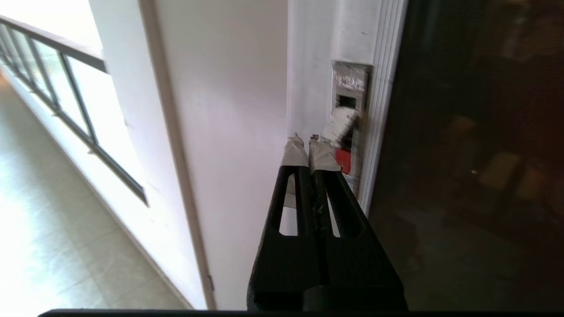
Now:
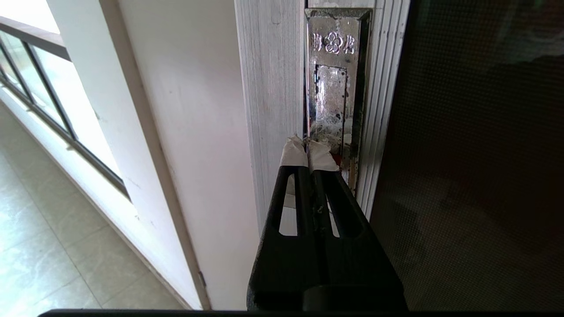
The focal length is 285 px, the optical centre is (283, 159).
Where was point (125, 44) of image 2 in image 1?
[161, 60]
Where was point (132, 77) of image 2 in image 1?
[164, 90]
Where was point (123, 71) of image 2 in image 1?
[157, 84]
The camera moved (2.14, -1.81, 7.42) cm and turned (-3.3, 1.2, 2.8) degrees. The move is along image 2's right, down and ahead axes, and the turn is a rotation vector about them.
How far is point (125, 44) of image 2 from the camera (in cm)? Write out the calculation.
In image 1: (161, 60)
Lens distortion: small
With the camera's turn undone = (161, 60) rotated by (3.3, -1.2, -2.8) degrees = (146, 47)
Parallax in x = 146 - 125 = 21 px
Pixels from centre = 146 - 283 = -137 px
Depth = (focal length × move right - pixels from centre × move ahead) / parallax = (285 × 2.14 - (-137) × 7.42) / 21 = (609.9 - (-1016.54)) / 21 = 1626.44 / 21 = 77.4 cm
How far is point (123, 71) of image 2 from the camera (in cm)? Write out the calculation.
In image 1: (157, 84)
Lens distortion: small
With the camera's turn undone = (157, 84) rotated by (3.3, -1.2, -2.8) degrees = (144, 72)
Parallax in x = 144 - 123 = 21 px
Pixels from centre = 144 - 283 = -139 px
Depth = (focal length × move right - pixels from centre × move ahead) / parallax = (285 × 2.14 - (-139) × 7.42) / 21 = (609.9 - (-1031.38)) / 21 = 1641.28 / 21 = 78.2 cm
